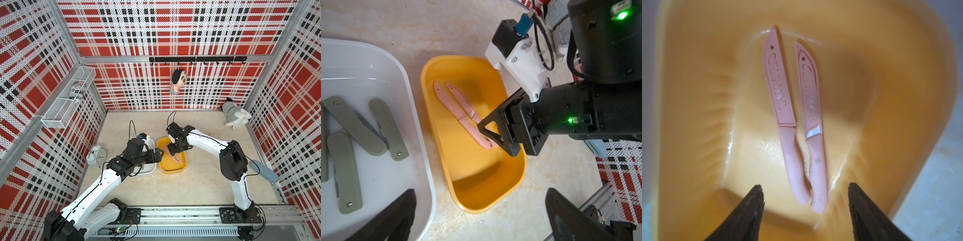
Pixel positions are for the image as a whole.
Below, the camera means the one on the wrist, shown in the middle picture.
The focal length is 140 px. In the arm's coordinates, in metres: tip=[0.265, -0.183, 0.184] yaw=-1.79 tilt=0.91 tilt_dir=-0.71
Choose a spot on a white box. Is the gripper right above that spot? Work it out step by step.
White box: at (348, 62)
Spot straight below the gripper: (429, 177)
Gap right in the image ≈ -0.129 m
Gap up in the image ≈ 0.145 m
Image right, in the arm's axes = (cos(yaw), sin(yaw)) = (cos(-1.79), sin(-1.79)) = (-0.217, -0.976)
Image up, in the arm's axes = (-sin(yaw), cos(yaw)) = (0.976, -0.217)
Move = gap right × image right + gap up × image up = -0.129 × (-0.217, -0.976) + 0.145 × (0.976, -0.217) = (0.170, 0.094) m
New position = tip + move = (0.265, -0.183) + (0.170, 0.094) = (0.435, -0.089) m
Length of the move = √(0.170² + 0.094²) = 0.194 m
Lined up (within 0.02 m)? 0.194 ≥ 0.02, so no
